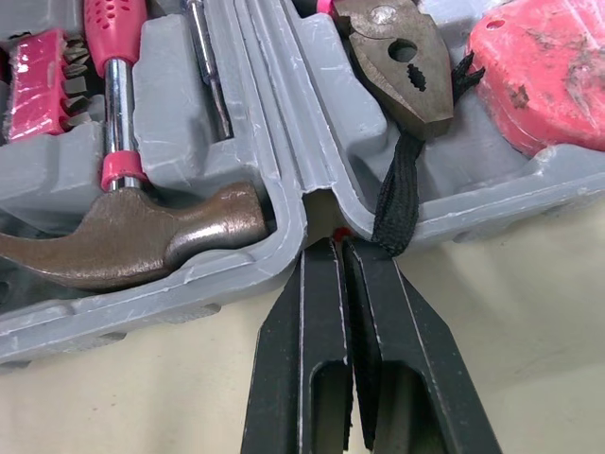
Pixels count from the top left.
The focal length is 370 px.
Input: depth of the black strap @ (397, 188)
Output: 9.0 cm
Input: depth of pixel (144, 206)
Output: 9.7 cm
Input: Tell me how far it is between the black strap @ (397, 188) and pixel (523, 134).
Output: 4.0 cm
Input: So how far away from us is pixel (378, 337) in this picture?
Output: 6.1 cm
Input: distance from pixel (512, 173) to pixel (250, 285)?
Output: 7.9 cm
Input: Along the viewing direction, how far away is pixel (250, 285)?
Output: 8.4 cm
Input: What's the depth of pixel (512, 173) in this frame?
Output: 10.3 cm
Input: Guess how far pixel (498, 328) is from the lens.
Output: 9.2 cm
